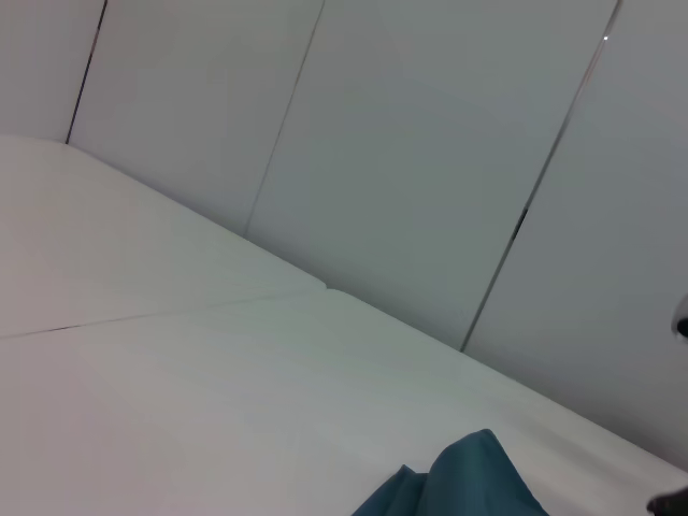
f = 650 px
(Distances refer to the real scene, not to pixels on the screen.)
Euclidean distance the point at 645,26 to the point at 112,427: 724 millimeters
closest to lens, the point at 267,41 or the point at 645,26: the point at 645,26
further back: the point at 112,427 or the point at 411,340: the point at 411,340
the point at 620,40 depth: 786 millimeters
